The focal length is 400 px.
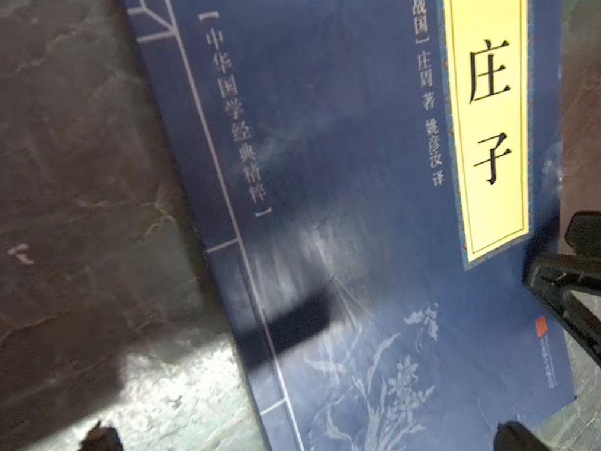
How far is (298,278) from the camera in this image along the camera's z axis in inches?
4.62

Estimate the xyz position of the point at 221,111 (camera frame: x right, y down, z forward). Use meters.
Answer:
(-0.020, -0.027, 0.102)

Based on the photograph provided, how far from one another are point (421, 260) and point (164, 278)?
0.269 ft

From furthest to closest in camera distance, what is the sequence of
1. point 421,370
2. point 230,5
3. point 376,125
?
point 421,370 → point 376,125 → point 230,5

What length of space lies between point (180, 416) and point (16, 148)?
0.264 feet

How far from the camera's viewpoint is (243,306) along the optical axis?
11.3cm

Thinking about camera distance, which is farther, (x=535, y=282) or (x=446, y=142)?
(x=535, y=282)

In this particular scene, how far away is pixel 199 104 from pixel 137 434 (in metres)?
0.088

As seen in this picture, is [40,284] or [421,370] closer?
[40,284]

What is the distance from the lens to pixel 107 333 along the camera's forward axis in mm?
108

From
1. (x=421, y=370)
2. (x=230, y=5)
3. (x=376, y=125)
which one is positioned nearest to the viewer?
(x=230, y=5)

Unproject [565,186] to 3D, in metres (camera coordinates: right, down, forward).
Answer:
(0.119, -0.016, 0.176)

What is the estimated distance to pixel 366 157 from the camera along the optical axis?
0.394 feet

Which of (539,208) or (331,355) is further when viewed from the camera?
(539,208)

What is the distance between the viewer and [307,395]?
0.125 metres

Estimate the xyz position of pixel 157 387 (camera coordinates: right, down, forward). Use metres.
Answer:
(-0.041, 0.043, 0.116)

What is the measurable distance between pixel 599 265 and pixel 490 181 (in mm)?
46

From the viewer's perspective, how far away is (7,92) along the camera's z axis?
0.297 feet

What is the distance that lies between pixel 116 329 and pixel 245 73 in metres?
0.072

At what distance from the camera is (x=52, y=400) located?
0.345 feet

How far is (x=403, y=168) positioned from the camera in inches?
4.95

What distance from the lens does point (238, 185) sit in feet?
0.349

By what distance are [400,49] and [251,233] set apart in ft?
0.221
